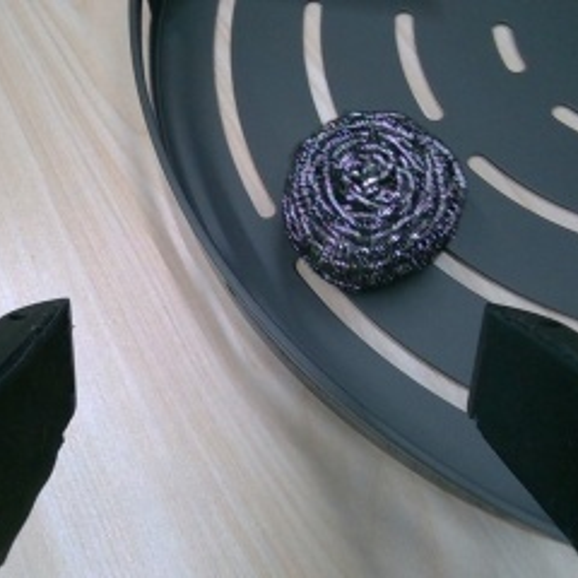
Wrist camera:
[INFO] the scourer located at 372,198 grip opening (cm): 5.7
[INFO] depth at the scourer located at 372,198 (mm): 164
